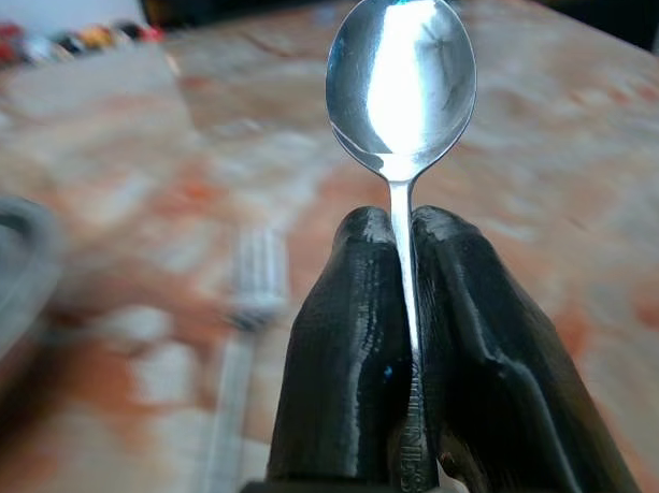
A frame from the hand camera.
From the lens, the spoon at column 401, row 78 is about 112mm away.
In camera coordinates, the spot at pixel column 573, row 188 has a depth of 233mm.
The estimated depth of the spot at pixel column 38, row 301 from the camera is 165mm.
Measured from the camera, the spot at pixel column 187, row 38 sits behind the spot at pixel column 541, row 232 by 573mm.
